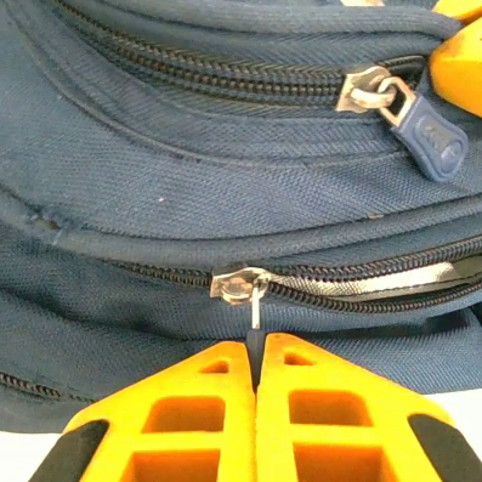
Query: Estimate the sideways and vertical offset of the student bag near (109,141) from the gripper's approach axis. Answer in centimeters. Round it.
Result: Left by 3 cm; up by 4 cm.
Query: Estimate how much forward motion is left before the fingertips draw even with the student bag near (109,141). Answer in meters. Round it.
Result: 0.02 m.
